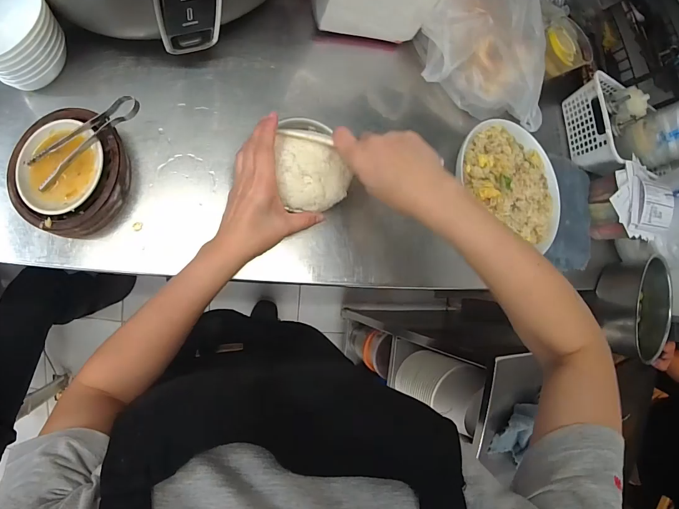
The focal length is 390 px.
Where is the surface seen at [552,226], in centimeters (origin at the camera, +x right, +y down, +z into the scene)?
(33.5, -4.0, 52.9)

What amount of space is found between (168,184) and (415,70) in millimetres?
412

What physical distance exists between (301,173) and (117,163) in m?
0.195

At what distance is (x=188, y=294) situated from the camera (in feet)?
1.092

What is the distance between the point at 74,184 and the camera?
340mm

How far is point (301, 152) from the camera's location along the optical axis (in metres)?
0.383

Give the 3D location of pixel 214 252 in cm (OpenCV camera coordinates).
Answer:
(-12.1, -0.2, 35.9)

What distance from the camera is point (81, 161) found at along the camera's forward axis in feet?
1.123

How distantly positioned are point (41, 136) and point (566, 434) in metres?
0.571

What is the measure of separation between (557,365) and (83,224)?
1.564ft

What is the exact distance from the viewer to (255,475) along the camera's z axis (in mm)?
175

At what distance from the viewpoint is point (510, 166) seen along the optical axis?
1.609ft

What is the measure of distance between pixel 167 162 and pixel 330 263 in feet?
1.076

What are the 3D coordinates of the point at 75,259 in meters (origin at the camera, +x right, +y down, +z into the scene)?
(-0.306, 0.007, 0.374)

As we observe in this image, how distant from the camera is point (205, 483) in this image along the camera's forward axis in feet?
0.532

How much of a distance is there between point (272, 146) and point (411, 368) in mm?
633

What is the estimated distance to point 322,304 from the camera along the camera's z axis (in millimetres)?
1288

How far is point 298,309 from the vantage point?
4.185 feet
